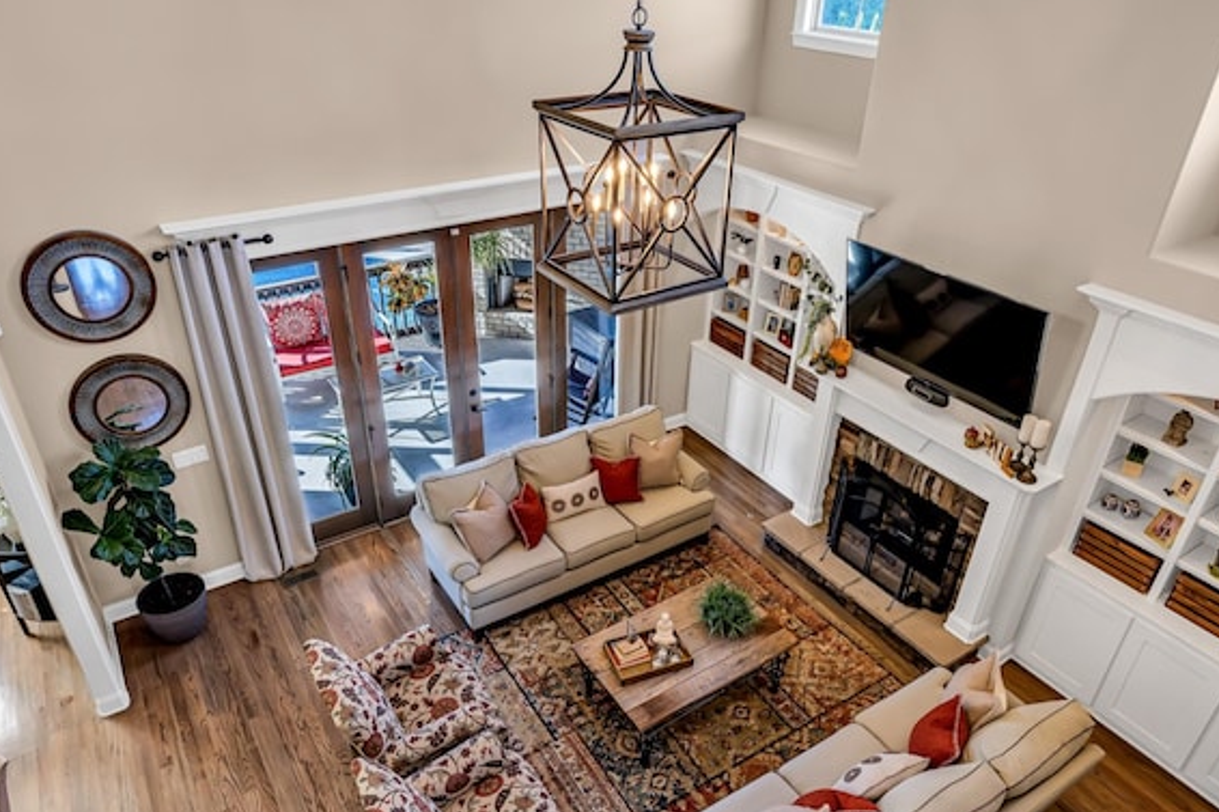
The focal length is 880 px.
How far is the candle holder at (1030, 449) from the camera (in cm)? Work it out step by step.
Edges: (1040, 417), (1018, 481)
Physical size ~ 39.4 cm
Apparent size = sqrt((1040 - 1018)**2 + (481 - 417)**2) = 68 px
Depth = focal length * physical size / apparent size = 880 * 39.4 / 68 = 509.9 cm
